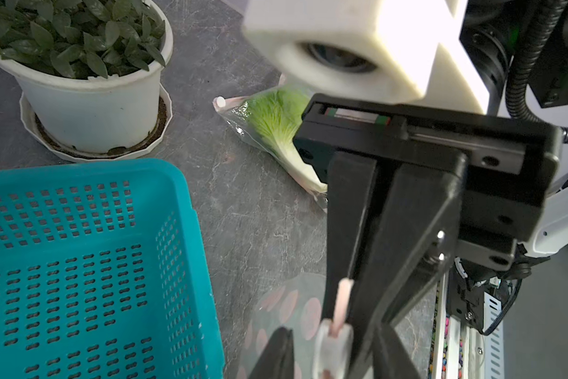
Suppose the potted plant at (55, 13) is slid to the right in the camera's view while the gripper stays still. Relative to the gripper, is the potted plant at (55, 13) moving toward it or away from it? Toward it.
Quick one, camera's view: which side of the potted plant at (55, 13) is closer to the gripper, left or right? Right.
